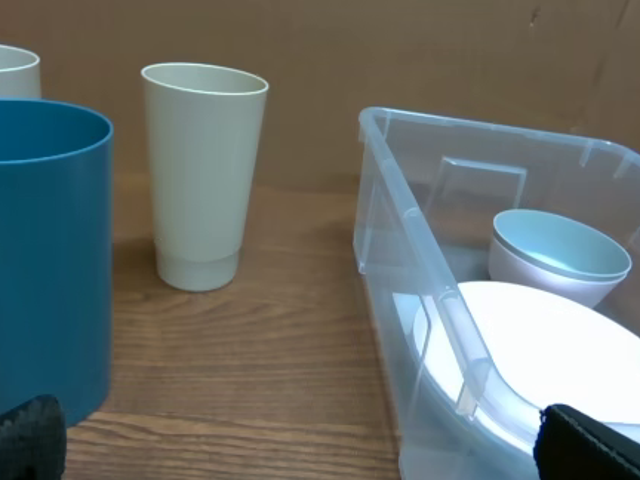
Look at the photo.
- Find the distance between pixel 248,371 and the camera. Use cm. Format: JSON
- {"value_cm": 32.7}
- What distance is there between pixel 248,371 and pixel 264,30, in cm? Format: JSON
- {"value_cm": 37.3}
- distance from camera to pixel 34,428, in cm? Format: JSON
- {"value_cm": 8.2}
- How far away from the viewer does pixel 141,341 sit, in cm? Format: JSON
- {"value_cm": 33.5}
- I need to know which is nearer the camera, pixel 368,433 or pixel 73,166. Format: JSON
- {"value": "pixel 73,166"}
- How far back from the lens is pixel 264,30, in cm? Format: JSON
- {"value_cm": 52.4}
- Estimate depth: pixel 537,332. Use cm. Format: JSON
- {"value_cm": 37.5}
